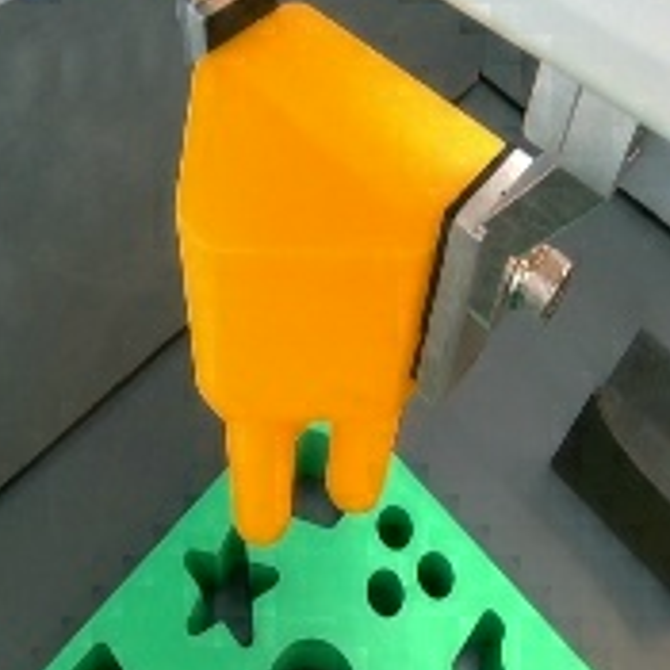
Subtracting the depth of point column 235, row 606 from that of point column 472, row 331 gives -0.25 m.
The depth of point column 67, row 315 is 0.42 m.
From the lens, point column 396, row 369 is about 0.13 m away.
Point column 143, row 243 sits 0.45 m from the camera.
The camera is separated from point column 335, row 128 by 0.12 m.
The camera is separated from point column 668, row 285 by 0.54 m.
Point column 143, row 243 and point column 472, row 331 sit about 0.38 m from each other.
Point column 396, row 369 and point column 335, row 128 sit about 0.04 m from each other.
